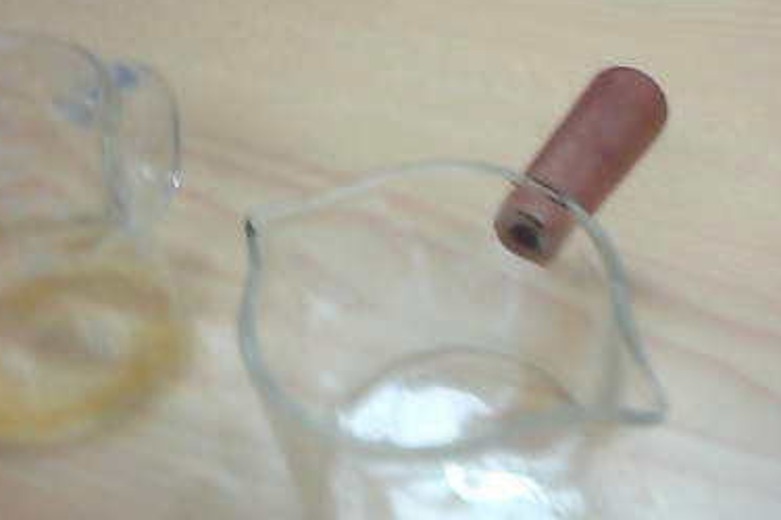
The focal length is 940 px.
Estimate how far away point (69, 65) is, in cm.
27.2
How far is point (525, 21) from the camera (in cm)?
28.3
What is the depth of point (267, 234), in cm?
23.0
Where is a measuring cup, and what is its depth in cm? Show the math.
Location: (444, 377)
Edge pixels: (275, 432), (631, 321)
Span in pixels = √((631 - 275)² + (432 - 321)²) = 373 px
Actual span ≈ 8.0 cm
Depth = focal length · actual span / span in pixels = 940 · 8.0 / 373 = 20.2 cm
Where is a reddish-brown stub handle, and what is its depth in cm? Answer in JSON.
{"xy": [607, 132], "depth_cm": 18.4}
